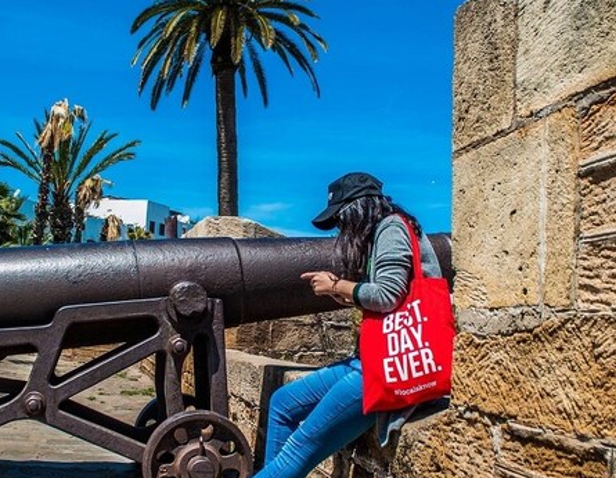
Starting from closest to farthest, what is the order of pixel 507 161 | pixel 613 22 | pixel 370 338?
pixel 613 22
pixel 507 161
pixel 370 338

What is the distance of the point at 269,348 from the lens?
8116 mm

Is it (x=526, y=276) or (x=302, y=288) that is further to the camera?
(x=302, y=288)

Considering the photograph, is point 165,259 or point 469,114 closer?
point 469,114

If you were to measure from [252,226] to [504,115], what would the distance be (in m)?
4.97

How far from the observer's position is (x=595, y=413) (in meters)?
2.14

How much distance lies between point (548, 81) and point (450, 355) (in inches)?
43.0

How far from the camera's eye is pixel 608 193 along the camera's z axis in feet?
7.20

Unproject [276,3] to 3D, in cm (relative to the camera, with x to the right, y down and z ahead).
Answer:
(-81, -600, 2404)

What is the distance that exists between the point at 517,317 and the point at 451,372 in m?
0.44

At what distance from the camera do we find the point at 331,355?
8294mm

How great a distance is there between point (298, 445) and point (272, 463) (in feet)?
0.58

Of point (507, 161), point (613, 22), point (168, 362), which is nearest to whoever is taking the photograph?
point (613, 22)

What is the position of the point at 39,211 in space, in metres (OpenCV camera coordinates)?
(-8.67, -0.89, 30.21)

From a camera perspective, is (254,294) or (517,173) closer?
(517,173)

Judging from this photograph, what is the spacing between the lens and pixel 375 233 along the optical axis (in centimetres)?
351

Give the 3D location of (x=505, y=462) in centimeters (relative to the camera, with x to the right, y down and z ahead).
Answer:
(53, 60, 251)

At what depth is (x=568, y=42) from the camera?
241 centimetres

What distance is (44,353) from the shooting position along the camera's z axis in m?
4.51

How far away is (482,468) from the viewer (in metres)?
2.64

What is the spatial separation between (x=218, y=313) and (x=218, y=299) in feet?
0.23

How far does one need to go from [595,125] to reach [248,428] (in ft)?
12.4

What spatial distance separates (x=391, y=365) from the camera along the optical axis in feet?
10.5
